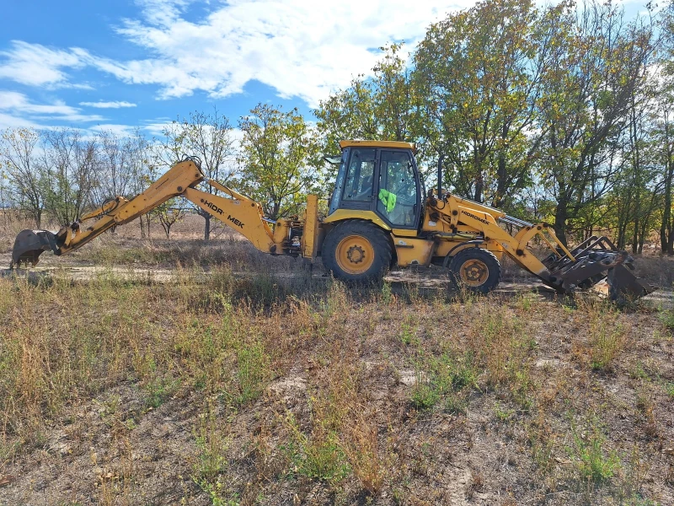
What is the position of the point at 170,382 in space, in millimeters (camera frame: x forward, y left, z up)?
(4250, 1674, -1301)

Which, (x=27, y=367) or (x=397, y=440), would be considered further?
(x=27, y=367)

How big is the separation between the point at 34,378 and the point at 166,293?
12.2ft

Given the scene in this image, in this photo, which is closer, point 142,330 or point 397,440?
point 397,440

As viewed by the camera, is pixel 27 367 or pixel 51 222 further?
pixel 51 222

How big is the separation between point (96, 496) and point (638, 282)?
8.47 metres

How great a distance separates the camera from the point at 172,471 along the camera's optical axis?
3059mm

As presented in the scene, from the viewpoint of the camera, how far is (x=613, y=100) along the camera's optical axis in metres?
13.1

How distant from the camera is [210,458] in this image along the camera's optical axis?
9.85 ft

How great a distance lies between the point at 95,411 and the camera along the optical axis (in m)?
3.85

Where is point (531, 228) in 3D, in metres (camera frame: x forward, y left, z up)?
(8.57, -3.94, 0.50)

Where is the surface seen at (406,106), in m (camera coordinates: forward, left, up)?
(13.88, -2.28, 4.80)

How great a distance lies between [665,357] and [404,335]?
304 centimetres

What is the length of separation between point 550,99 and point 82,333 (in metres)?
12.9

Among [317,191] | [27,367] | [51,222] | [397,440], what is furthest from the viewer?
[51,222]

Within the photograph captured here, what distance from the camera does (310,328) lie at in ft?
18.5

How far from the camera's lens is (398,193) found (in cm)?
876

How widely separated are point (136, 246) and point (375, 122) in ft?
32.3

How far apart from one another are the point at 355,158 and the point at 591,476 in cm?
702

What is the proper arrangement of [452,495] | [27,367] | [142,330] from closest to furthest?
[452,495], [27,367], [142,330]

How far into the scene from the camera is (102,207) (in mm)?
9383

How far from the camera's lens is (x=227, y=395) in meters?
3.94

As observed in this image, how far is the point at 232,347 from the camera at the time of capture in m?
4.91
